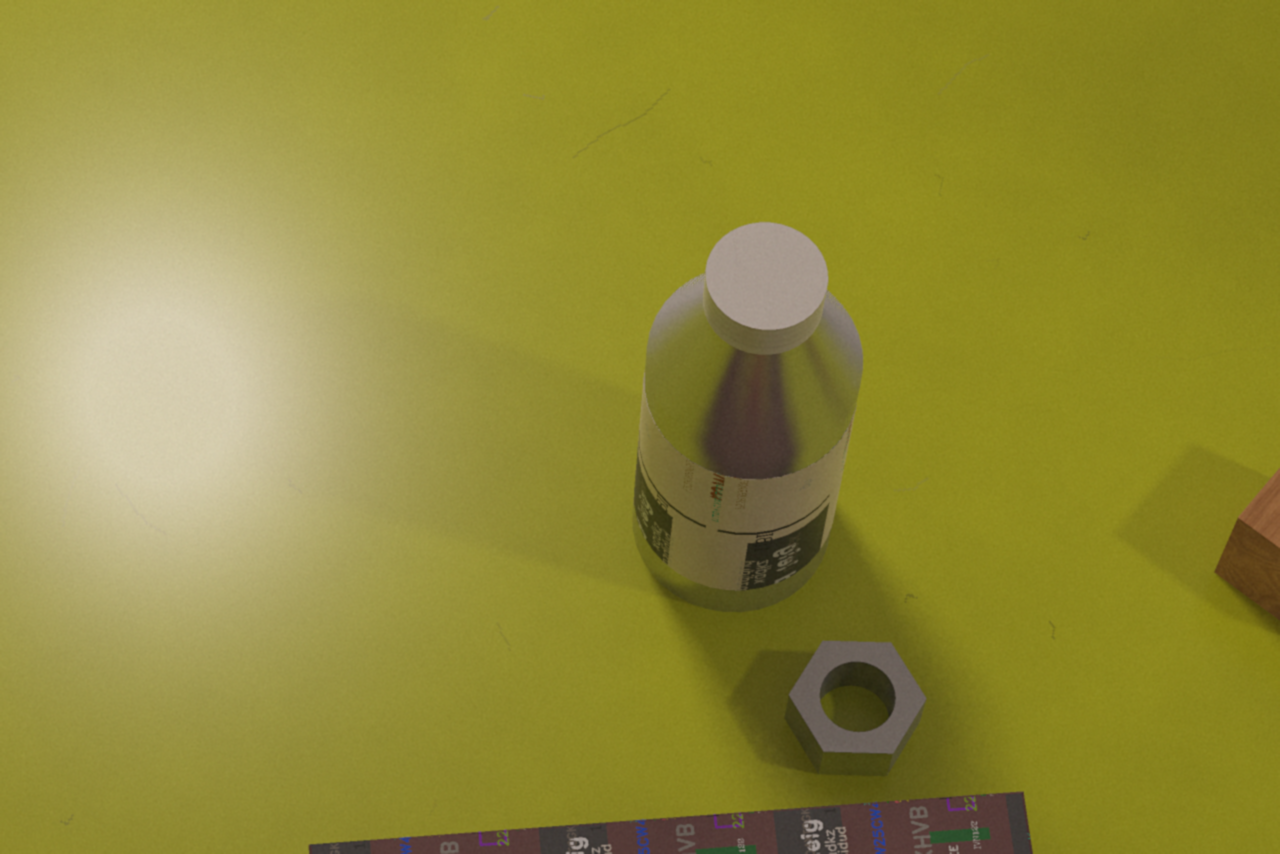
measured depth of the bottle at pixel (745, 423):
90.0 cm
Euclidean pixel (499, 831)–the nut at pixel (870, 675):
11.8 cm
true distance the bottle at pixel (745, 423) to pixel (700, 262):
15.0 cm
3D dist pixel (630, 460) to pixel (192, 553):
12.5 cm
viewer distance to the nut at pixel (870, 675):
97.6 cm
